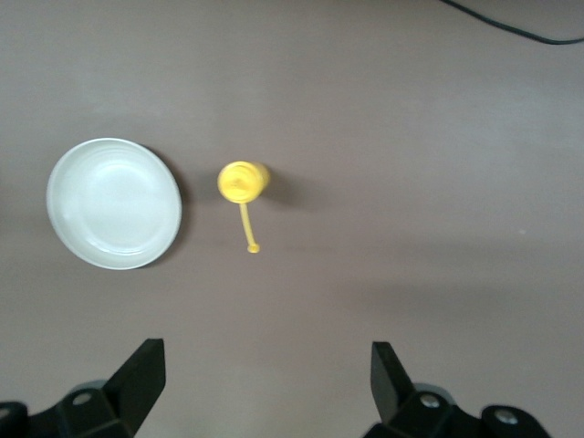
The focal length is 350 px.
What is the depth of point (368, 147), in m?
0.524
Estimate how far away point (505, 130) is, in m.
0.516
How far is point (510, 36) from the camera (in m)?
0.493
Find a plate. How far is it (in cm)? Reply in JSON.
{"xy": [114, 209], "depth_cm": 54.4}
